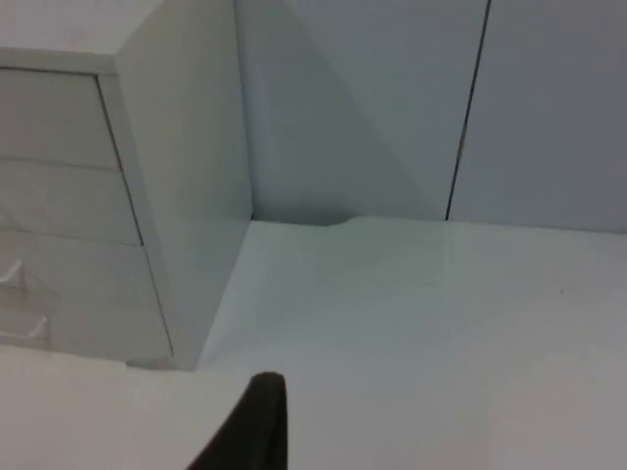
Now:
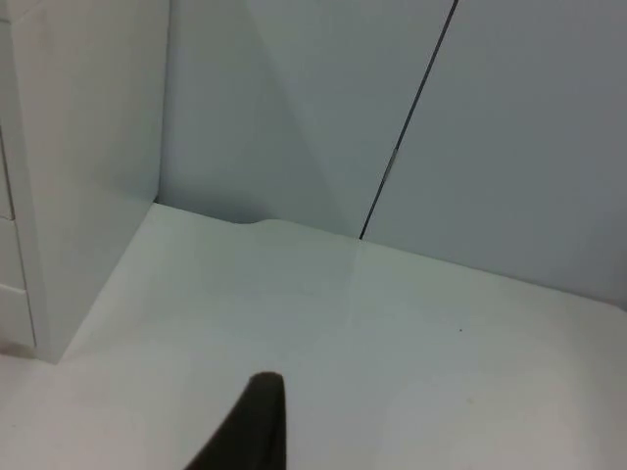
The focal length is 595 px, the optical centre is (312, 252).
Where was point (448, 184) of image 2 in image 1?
[523, 150]
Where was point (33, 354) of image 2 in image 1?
[172, 365]
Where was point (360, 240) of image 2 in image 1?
[445, 221]
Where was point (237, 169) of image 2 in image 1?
[319, 176]
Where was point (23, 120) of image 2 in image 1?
[138, 158]
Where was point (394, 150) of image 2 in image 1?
[463, 127]
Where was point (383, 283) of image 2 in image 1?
[476, 257]
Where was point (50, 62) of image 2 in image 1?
[151, 106]
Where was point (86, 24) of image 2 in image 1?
[173, 70]
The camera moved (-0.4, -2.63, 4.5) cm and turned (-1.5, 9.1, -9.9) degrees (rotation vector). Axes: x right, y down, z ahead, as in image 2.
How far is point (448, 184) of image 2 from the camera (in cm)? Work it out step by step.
Match in image 1: (523, 150)
Lens distortion: small
Without the rotation = (523, 150) rotated by (1.5, -9.1, 9.9) degrees = (437, 167)
Shift in y = 167 - 184 = -17 px
Pixels from centre = 167 - 252 = -85 px
Depth = (focal length * move down - pixels from centre * move ahead) / shift = (595 * (-2.63) - (-85) * 4.5) / (-17) = (-1564.85 - (-382.5)) / (-17) = -1182.35 / (-17) = 69.5 cm
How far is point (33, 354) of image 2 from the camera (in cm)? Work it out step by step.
Match in image 1: (172, 365)
Lens distortion: small
Without the rotation = (172, 365) rotated by (1.5, -9.1, 9.9) degrees = (51, 319)
Shift in y = 319 - 354 = -35 px
Pixels from centre = 319 - 252 = 67 px
Depth = (focal length * move down - pixels from centre * move ahead) / shift = (595 * (-2.63) - 67 * 4.5) / (-35) = (-1564.85 - 301.5) / (-35) = -1866.35 / (-35) = 53.3 cm
